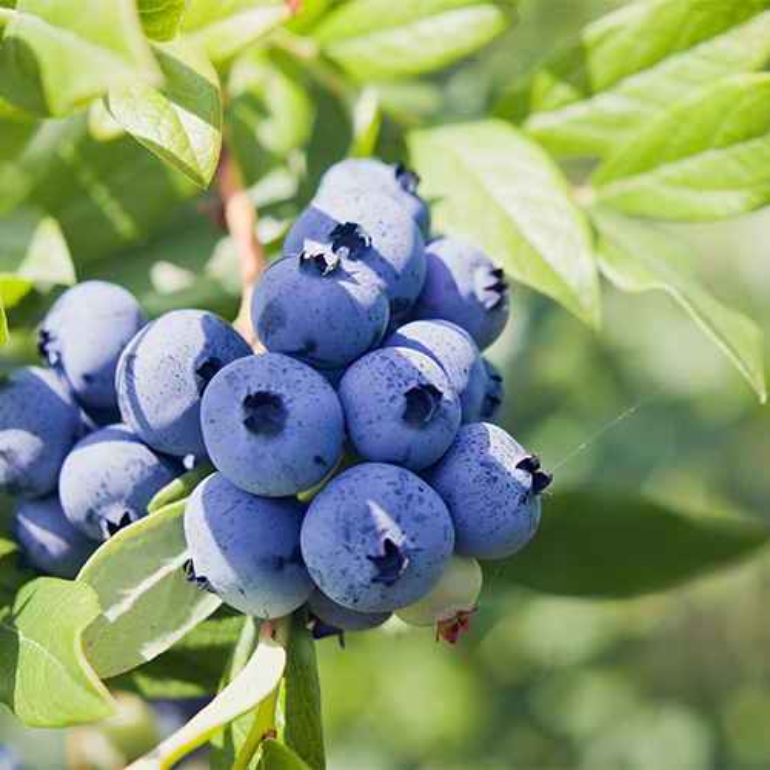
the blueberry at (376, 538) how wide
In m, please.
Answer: 0.015
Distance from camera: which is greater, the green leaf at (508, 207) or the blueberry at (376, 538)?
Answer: green leaf
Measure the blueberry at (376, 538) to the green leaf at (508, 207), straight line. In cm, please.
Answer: 5.4
